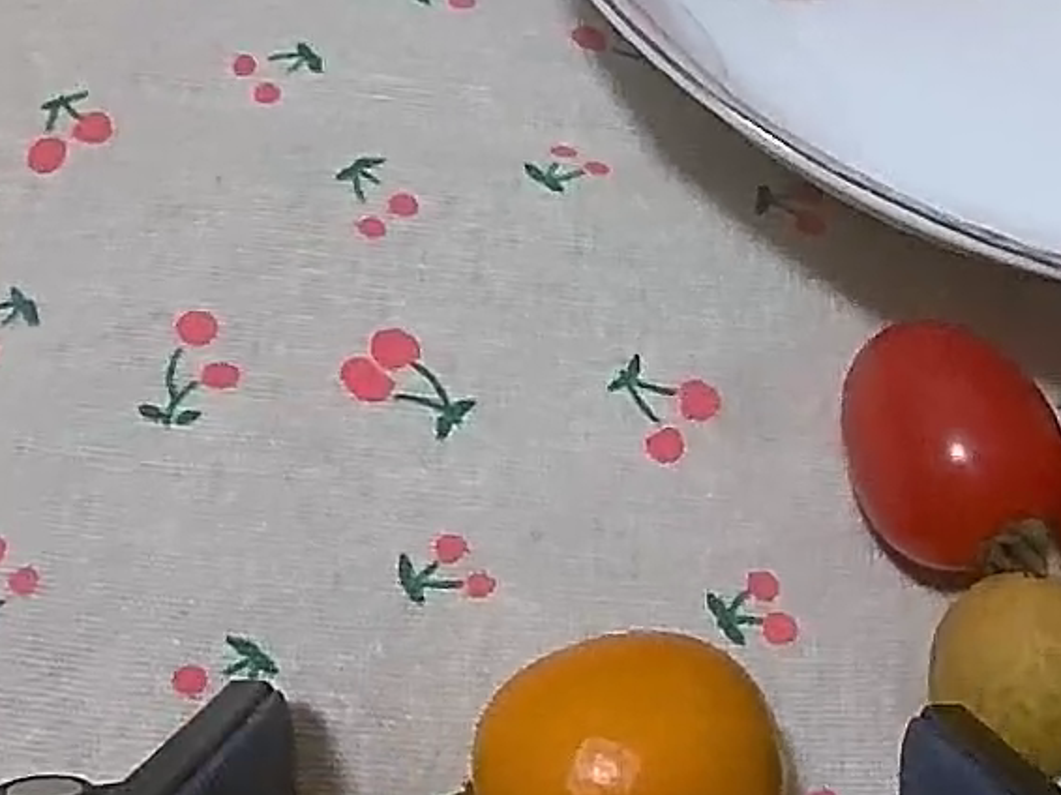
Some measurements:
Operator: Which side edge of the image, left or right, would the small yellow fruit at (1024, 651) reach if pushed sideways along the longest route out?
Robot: left
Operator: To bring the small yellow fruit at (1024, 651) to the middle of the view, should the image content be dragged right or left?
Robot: left
